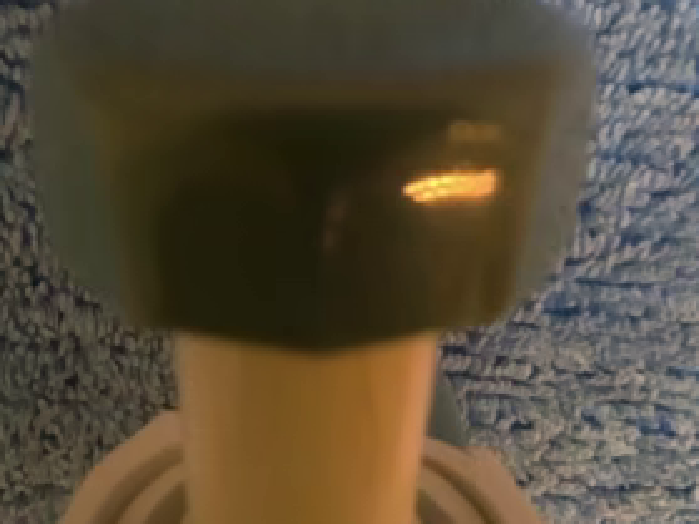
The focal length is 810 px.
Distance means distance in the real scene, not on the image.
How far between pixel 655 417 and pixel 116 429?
65 mm

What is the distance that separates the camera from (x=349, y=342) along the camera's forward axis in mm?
61

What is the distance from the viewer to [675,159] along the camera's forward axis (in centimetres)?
8.7

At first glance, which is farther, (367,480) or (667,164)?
(667,164)

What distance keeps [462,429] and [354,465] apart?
0.04m

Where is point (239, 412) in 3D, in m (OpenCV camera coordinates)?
(-0.009, 0.012, 0.063)

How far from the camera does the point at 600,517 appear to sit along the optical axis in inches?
4.13

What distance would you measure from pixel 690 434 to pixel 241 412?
6.2 cm

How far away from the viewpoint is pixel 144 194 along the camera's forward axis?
0.06m

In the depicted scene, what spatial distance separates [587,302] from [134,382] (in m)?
0.05

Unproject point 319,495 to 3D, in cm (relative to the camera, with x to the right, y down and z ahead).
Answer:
(-0.3, 1.9, 6.4)

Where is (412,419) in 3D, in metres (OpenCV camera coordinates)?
(0.005, 0.013, 0.067)

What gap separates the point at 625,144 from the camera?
0.282 feet

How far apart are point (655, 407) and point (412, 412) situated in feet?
0.14

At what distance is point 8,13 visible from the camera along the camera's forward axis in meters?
0.08

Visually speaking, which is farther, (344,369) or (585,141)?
(585,141)

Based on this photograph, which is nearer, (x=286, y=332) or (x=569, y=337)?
(x=286, y=332)

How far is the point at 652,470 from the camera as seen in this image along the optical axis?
10.2 cm

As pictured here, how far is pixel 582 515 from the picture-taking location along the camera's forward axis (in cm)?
10.5

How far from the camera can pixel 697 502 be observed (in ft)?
0.34

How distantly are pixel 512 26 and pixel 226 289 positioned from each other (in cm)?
3.8
